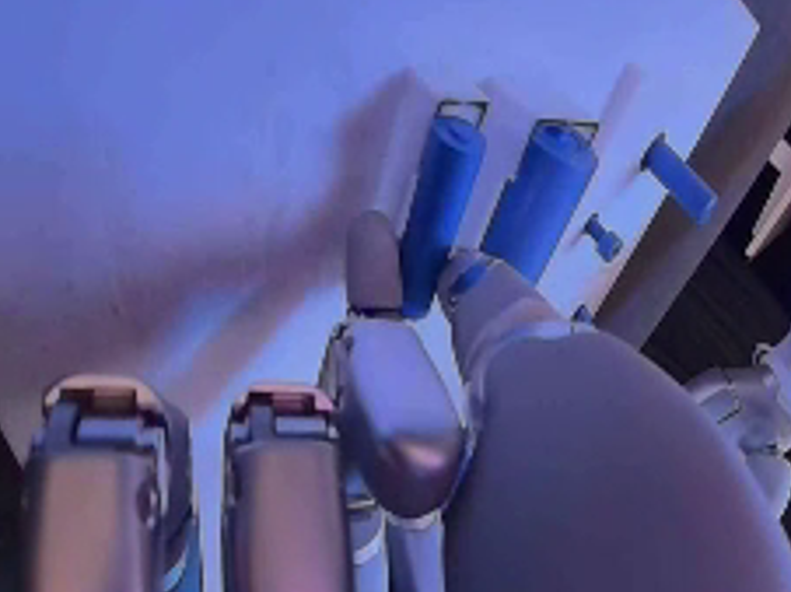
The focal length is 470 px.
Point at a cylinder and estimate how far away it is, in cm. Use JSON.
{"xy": [533, 211], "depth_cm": 14.2}
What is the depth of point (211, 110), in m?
0.082
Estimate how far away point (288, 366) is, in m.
0.152
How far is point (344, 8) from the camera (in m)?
0.088
